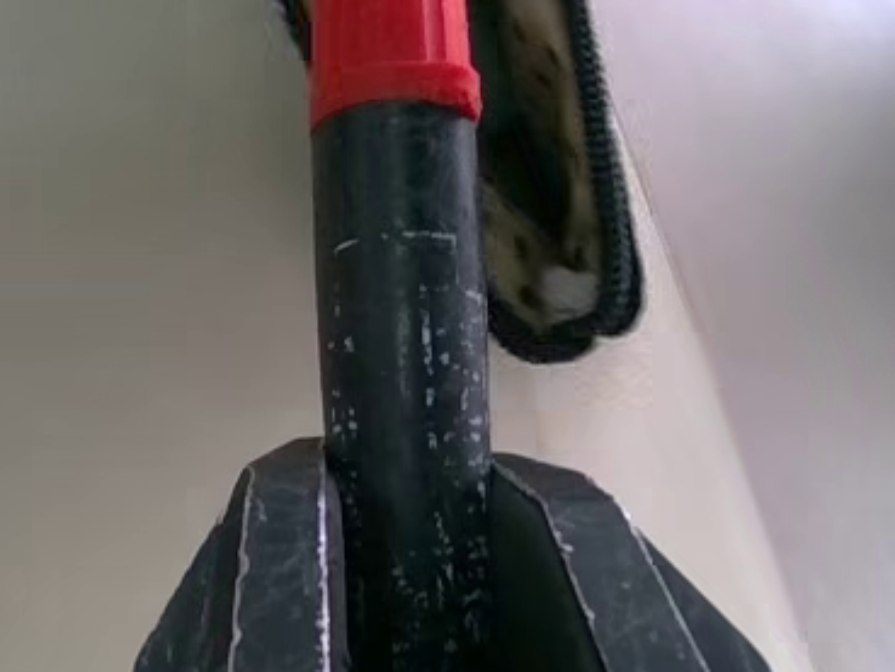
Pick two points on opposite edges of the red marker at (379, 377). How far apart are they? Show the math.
Real size ≈ 1.6 cm
Opposite edges: (321, 380), (486, 374)
Size in the image = √((486 - 321)² + (380 - 374)²) = 165 px
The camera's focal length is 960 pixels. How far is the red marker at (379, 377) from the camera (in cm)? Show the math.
Distance = focal length · real size / size in the image = 960 · 1.6 / 165 = 9.3 cm
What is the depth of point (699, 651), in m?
0.063
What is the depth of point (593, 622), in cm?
6.5
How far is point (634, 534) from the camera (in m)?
0.075
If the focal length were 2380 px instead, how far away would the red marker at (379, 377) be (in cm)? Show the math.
Distance = focal length · real size / size in the image = 2380 · 1.6 / 165 = 23.1 cm
